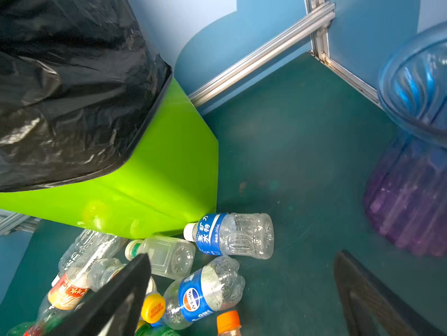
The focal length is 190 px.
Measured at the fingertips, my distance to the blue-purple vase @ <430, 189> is 16.5 cm.
